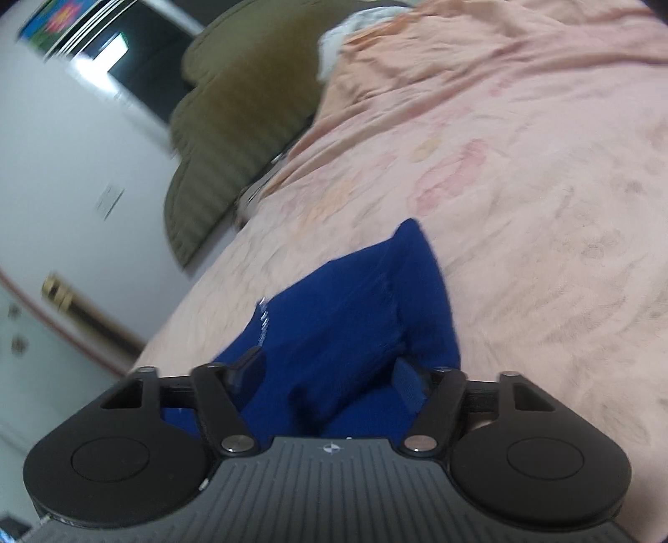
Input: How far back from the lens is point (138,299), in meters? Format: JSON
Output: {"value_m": 1.381}
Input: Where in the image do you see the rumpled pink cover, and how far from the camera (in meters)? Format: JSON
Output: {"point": [522, 63], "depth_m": 0.207}
